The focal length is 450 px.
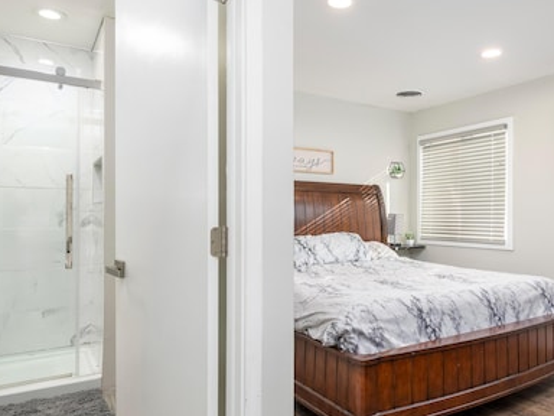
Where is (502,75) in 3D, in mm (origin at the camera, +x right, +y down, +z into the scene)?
(2094, -1225, 3920)

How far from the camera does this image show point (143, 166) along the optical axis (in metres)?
1.78

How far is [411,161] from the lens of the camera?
548 cm

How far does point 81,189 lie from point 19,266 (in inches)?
29.6

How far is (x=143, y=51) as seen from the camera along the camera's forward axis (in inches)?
70.8

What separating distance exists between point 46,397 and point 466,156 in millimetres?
4261

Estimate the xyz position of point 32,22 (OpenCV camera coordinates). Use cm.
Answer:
(-168, -129, 341)

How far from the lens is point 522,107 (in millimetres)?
4065

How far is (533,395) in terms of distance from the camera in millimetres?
2829

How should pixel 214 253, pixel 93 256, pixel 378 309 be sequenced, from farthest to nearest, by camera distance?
pixel 93 256 > pixel 378 309 > pixel 214 253

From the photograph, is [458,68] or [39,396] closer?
[39,396]

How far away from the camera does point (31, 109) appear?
3.86 metres

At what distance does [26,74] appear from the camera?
328cm

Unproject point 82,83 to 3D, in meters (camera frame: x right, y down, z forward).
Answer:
(-1.34, -0.88, 3.38)

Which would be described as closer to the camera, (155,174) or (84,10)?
(155,174)

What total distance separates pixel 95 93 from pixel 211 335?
272 cm

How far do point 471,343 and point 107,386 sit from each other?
235cm

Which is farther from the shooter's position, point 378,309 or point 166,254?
point 378,309

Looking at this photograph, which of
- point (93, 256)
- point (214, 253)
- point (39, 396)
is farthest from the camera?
point (93, 256)

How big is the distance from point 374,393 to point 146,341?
1.11 meters

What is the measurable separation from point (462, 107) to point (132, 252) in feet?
13.5

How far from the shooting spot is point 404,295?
2.53 metres

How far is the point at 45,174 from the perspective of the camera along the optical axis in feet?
12.9
